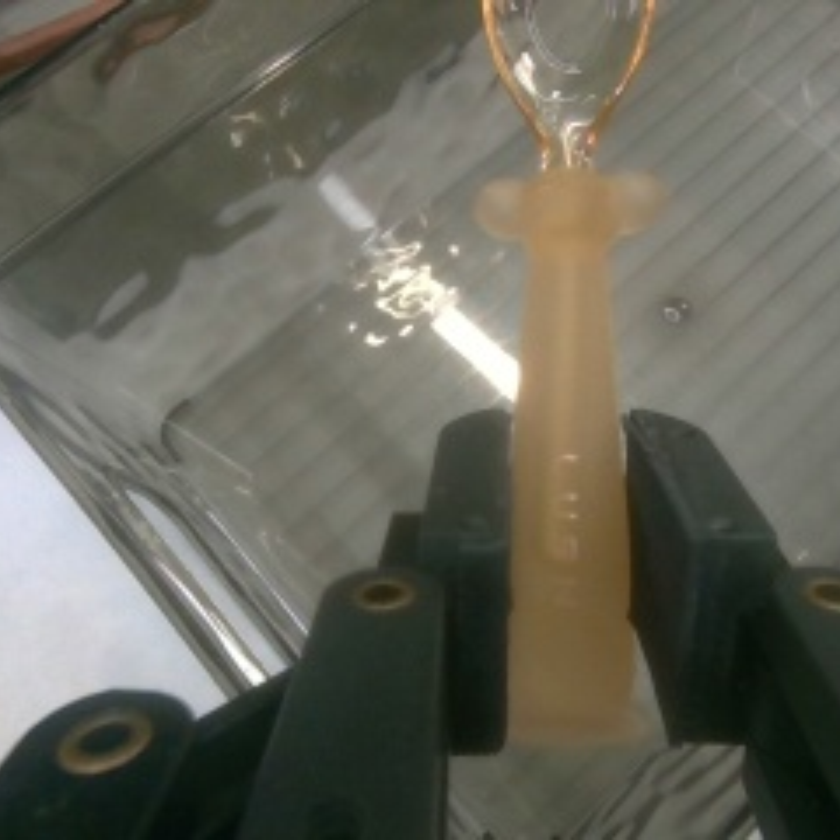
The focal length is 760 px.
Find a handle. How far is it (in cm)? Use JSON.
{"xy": [568, 211], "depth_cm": 8.7}
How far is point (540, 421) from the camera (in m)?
0.084
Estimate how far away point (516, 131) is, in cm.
22.8
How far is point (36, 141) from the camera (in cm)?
15.9
